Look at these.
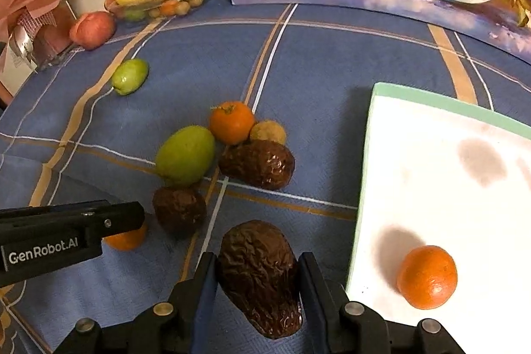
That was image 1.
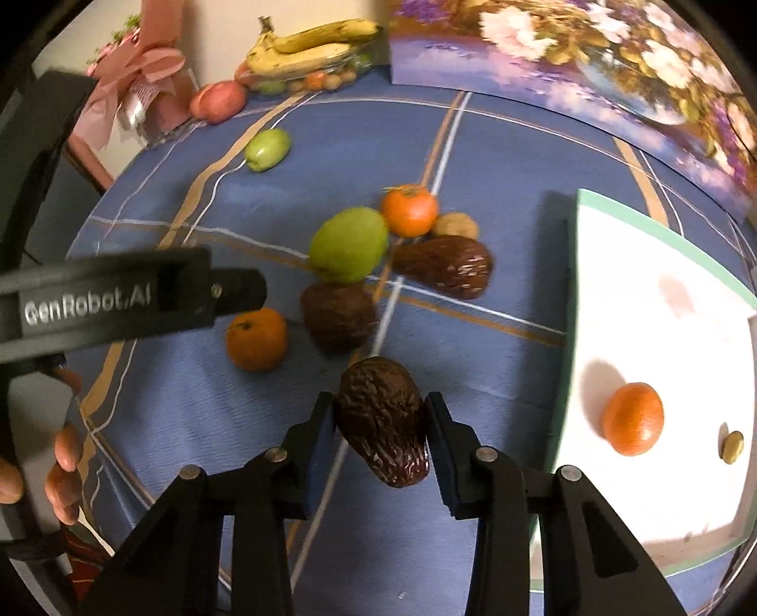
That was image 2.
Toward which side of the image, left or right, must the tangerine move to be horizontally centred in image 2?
Right
